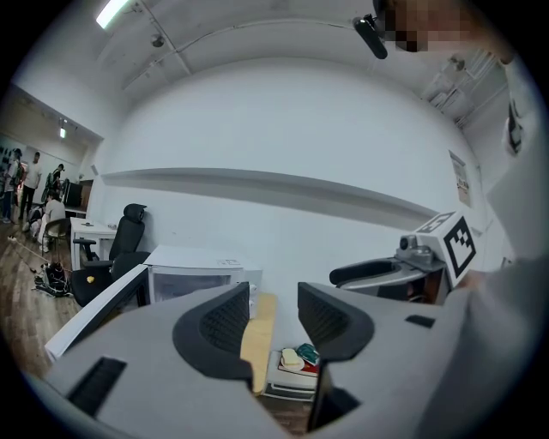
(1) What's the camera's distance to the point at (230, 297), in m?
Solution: 0.087 metres
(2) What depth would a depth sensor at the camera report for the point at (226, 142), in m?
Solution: 0.773 metres
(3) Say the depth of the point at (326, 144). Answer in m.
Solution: 0.686 metres
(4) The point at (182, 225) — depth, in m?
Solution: 0.949 metres
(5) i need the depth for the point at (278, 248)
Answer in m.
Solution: 0.853 metres
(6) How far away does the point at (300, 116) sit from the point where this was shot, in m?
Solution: 0.708 metres
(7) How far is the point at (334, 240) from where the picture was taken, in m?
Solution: 0.819 metres
